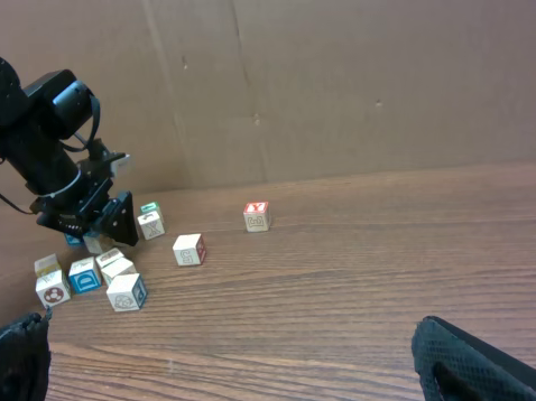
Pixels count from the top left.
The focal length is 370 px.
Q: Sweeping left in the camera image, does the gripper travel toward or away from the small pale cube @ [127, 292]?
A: Toward.
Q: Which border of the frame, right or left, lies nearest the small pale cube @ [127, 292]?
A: Left.
